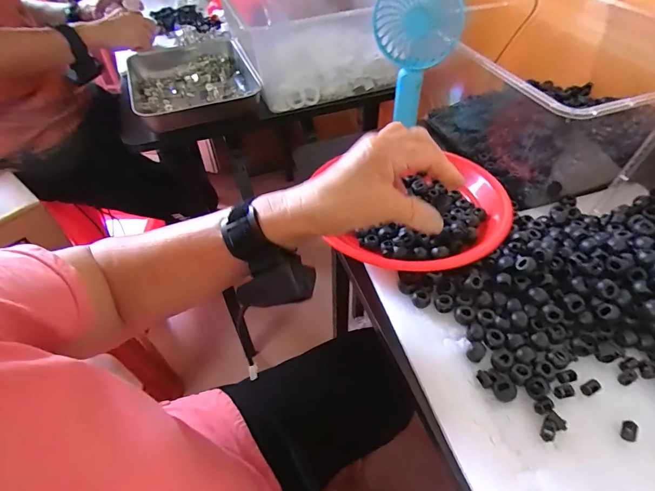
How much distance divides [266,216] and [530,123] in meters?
0.425

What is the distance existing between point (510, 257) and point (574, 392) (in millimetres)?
129

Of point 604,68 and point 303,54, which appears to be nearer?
point 604,68

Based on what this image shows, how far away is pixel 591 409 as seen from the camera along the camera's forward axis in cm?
30.8

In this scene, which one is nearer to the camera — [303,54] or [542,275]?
[542,275]

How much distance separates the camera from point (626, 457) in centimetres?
28.6

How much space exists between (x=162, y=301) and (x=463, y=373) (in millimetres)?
276

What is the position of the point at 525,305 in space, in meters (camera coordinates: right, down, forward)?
(0.179, 0.054, 0.358)

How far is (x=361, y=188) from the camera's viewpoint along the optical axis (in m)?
0.299

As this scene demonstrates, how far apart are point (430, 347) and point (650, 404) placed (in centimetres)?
17.0

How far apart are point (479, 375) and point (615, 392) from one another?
0.340 feet

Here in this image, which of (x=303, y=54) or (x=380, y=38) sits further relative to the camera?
(x=303, y=54)

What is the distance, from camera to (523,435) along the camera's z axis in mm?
304

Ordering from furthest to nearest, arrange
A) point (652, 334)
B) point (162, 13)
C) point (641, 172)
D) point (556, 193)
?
point (162, 13) > point (641, 172) > point (556, 193) > point (652, 334)

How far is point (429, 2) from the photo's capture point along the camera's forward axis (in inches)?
17.28

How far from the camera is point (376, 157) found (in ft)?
0.967

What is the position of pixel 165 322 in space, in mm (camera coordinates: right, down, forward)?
(-481, 227, 1171)

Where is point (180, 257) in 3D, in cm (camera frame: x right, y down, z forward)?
(-12.7, 1.0, 34.1)

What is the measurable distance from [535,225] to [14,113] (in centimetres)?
89.0

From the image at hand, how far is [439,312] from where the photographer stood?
1.225ft

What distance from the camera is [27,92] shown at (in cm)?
71.3

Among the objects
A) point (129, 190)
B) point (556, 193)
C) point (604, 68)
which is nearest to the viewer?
point (556, 193)

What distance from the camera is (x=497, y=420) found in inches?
12.29
